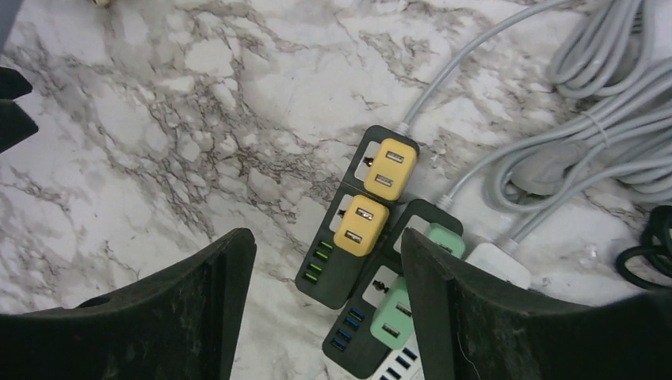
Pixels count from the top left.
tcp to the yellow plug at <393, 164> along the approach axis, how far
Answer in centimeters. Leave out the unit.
8.7

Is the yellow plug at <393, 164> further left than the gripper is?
No.

